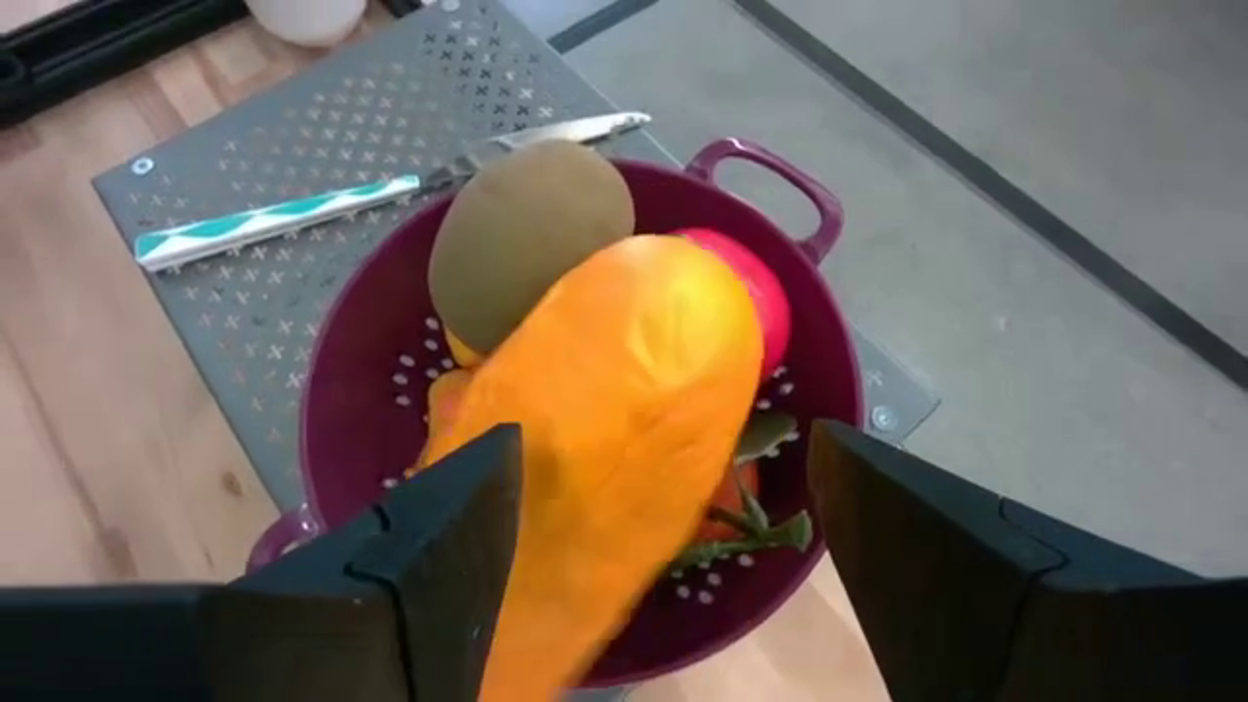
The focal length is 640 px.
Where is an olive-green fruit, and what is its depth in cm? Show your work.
Location: (539, 211)
Edges: (434, 305), (605, 160)
Span in the image = √((605 − 434)² + (305 − 160)²) = 224 px
Actual span ≈ 6.2 cm
Distance from the camera = focal length × actual span / span in the image = 640 × 6.2 / 224 = 17.7 cm
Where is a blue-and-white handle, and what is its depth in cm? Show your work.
Location: (170, 246)
Edges: (135, 256), (419, 185)
Span in the image = √((419 − 135)² + (256 − 185)²) = 293 px
Actual span ≈ 11.8 cm
Distance from the camera = focal length × actual span / span in the image = 640 × 11.8 / 293 = 25.8 cm
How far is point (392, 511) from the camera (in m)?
0.072
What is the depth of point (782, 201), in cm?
147.8
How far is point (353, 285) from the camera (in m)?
0.185
